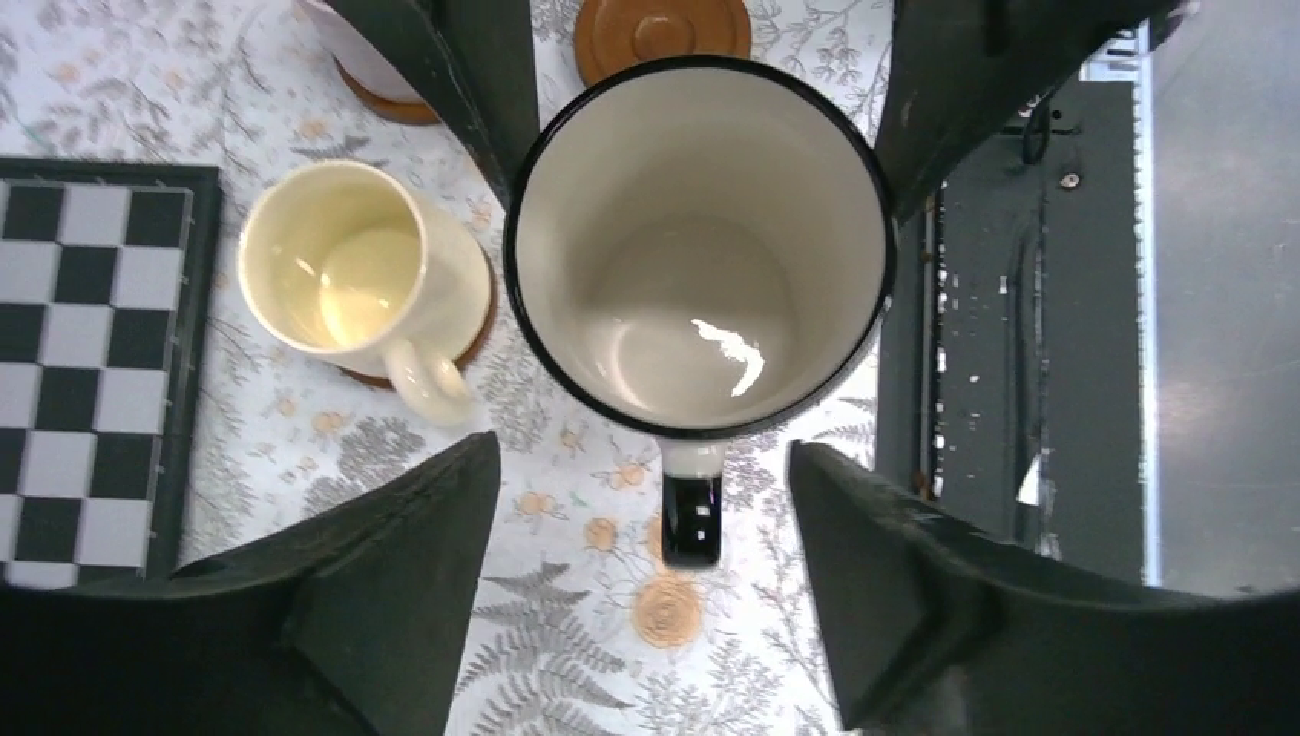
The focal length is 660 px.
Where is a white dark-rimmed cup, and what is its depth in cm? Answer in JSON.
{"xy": [701, 229], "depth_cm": 17.4}
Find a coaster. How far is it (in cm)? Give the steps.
Pixel: (629, 34)
Edges: (575, 42), (750, 42)
Size in the image = 750 - 575 = 175 px
Actual size: about 10.7 cm
Depth = focal length * actual size / size in the image = 660 * 10.7 / 175 = 40.4 cm
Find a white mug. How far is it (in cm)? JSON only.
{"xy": [364, 264], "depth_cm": 37.8}
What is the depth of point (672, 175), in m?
0.170
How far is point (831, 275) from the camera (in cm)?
15.8
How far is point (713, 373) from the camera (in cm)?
16.2
